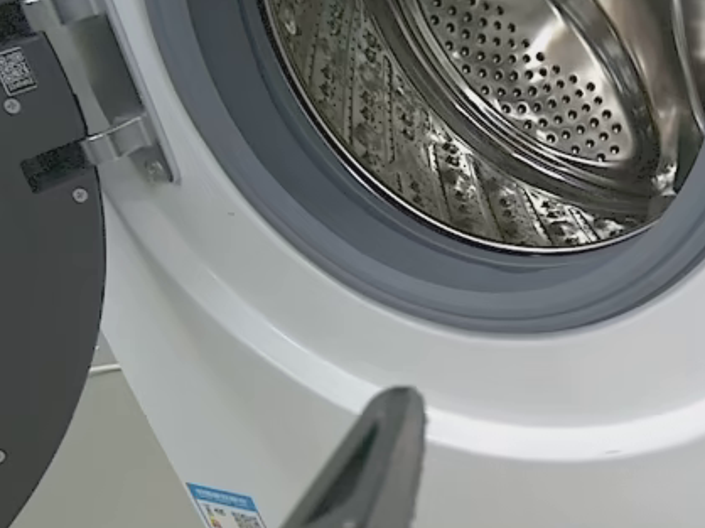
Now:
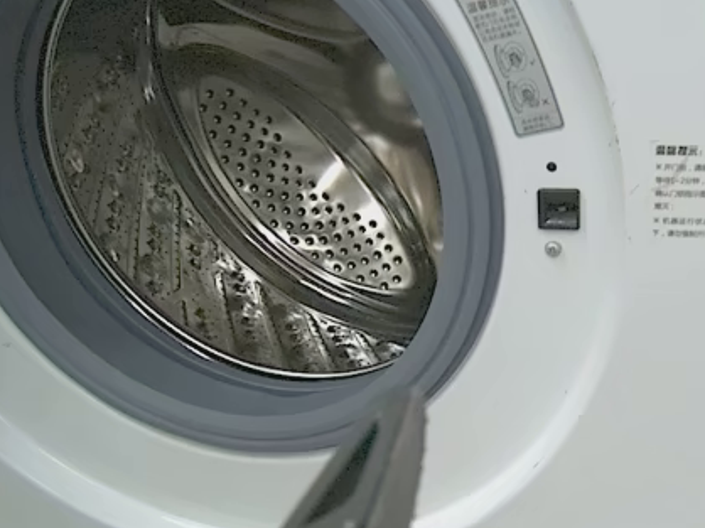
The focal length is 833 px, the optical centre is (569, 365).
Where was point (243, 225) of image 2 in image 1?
[454, 93]
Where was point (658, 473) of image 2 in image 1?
out of view
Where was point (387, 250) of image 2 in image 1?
[605, 117]
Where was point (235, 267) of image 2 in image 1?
[446, 139]
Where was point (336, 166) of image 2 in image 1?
[552, 22]
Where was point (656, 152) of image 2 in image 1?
out of view
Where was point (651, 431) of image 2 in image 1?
out of view
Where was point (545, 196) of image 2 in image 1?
out of view
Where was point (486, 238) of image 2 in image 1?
out of view
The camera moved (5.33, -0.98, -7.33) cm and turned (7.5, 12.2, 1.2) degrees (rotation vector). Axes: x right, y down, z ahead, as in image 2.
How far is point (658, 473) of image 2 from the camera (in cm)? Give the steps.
Same point in image 1: out of view, so can't triangulate
Depth ≈ 48.5 cm
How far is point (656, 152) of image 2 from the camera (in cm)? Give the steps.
Same point in image 1: out of view, so can't triangulate
Depth ≈ 39.7 cm
